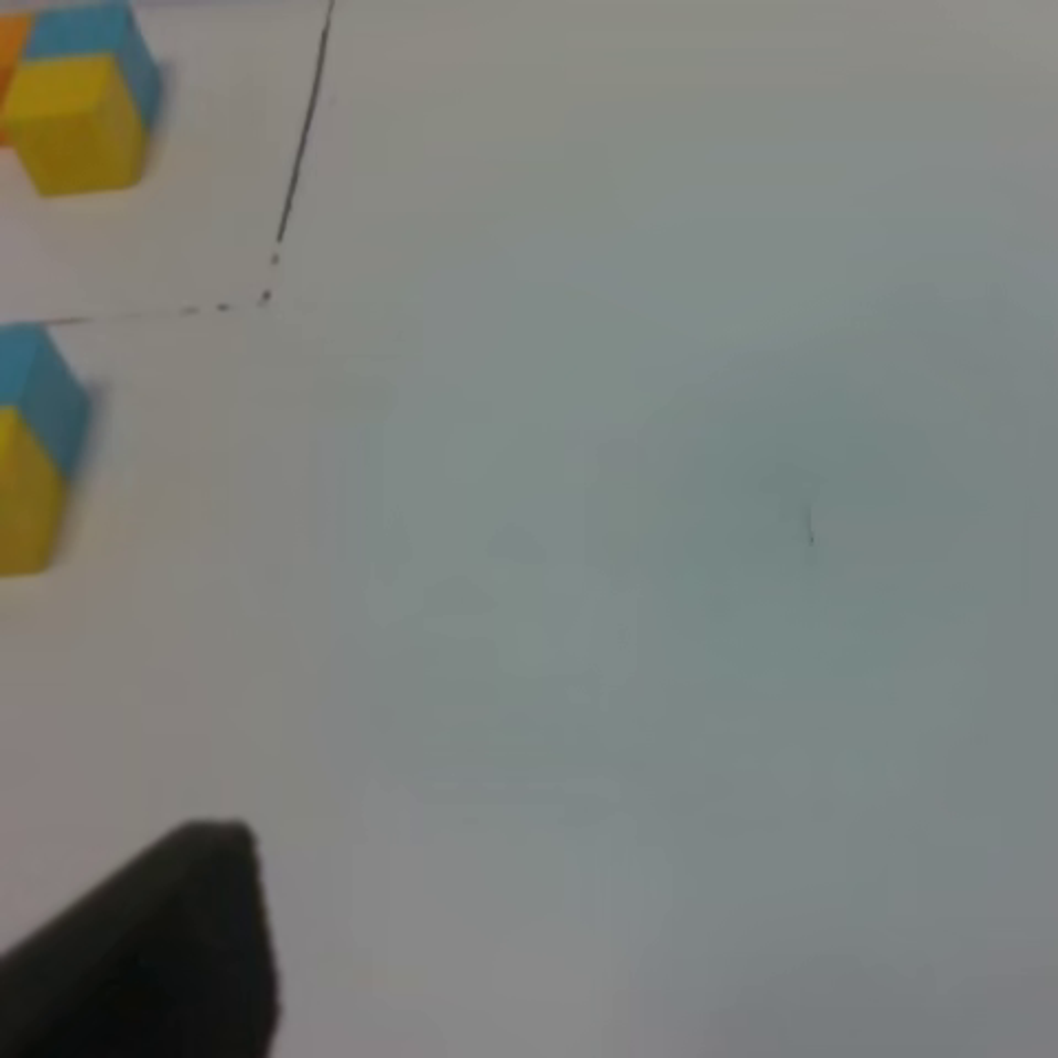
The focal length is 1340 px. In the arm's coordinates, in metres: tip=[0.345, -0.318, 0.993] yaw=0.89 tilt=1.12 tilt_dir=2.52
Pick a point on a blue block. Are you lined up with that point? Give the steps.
Blue block: pixel (47, 400)
Where the gripper would land if it went straight down: below the image
Offset right in the image ≈ -0.237 m
Offset up in the image ≈ 0.279 m
Image right, in the arm's axes = (cos(yaw), sin(yaw)) = (cos(0.89), sin(0.89)) = (0.629, 0.777)
Image up, in the arm's axes = (-sin(yaw), cos(yaw)) = (-0.777, 0.629)
Move = offset right × image right + offset up × image up = -0.237 × (0.629, 0.777) + 0.279 × (-0.777, 0.629) = (-0.366, -0.009) m
Goal = tip + move = (0.345, -0.318) + (-0.366, -0.009) = (-0.021, -0.327) m
Length of the move = √((-0.366)² + (-0.009)²) = 0.366 m
Lined up (within 0.02 m)? 0.366 ≥ 0.02, so no
